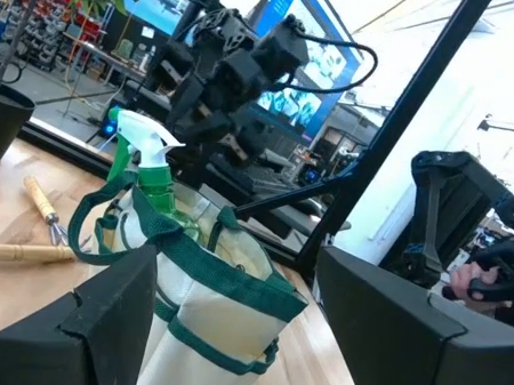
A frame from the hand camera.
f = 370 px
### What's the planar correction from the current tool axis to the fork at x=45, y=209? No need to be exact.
left 8 in / down 5 in

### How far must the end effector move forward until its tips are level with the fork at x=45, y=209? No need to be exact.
about 13 in

